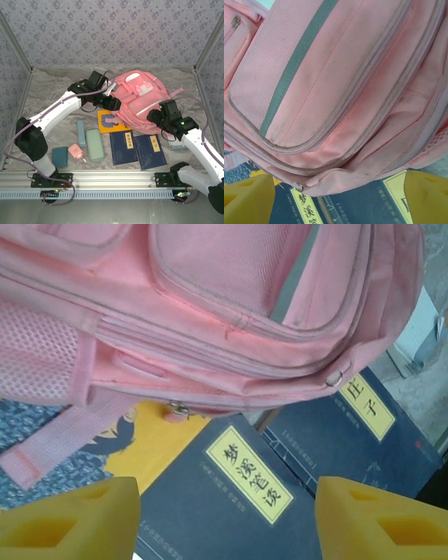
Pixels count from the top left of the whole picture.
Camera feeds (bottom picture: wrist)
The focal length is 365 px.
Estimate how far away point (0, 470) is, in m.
0.219
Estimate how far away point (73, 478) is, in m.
0.239
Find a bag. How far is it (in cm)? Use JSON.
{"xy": [200, 249], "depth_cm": 21.9}
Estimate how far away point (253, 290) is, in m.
0.227
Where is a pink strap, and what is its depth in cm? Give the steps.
Location: (61, 438)
Edges: (59, 415), (82, 446)
Apparent size = √((82 - 59)² + (446 - 415)²) = 39 px
True size ≈ 2.6 cm
Distance from the camera = focal length · true size / apparent size = 365 · 2.6 / 39 = 24.3 cm
